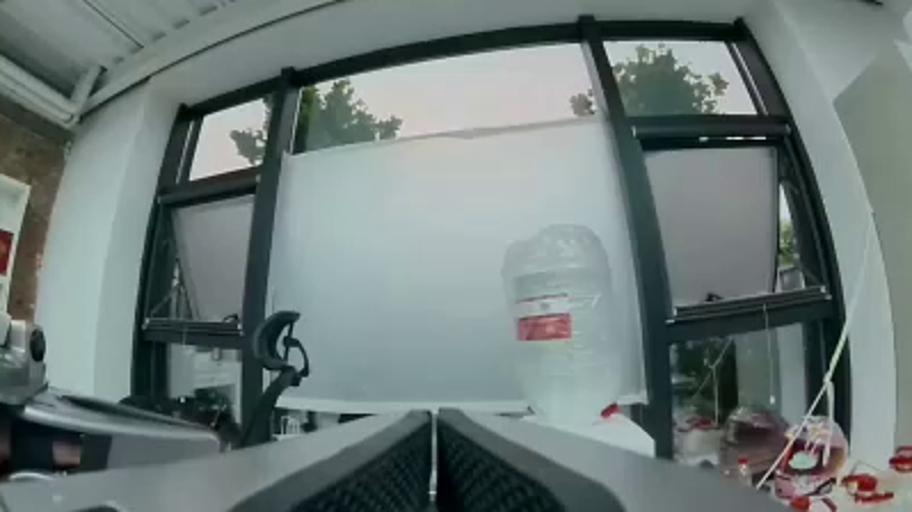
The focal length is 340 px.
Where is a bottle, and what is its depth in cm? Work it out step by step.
Location: (556, 273)
Opposite edges: (514, 334), (618, 318)
Span in the image = √((618 − 514)² + (334 − 318)²) = 105 px
True span ≈ 23.1 cm
Depth = focal length × true span / span in the image = 340 × 23.1 / 105 = 74.8 cm
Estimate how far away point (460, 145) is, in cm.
143.1
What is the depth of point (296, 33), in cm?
155.2
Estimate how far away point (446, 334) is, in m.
1.256
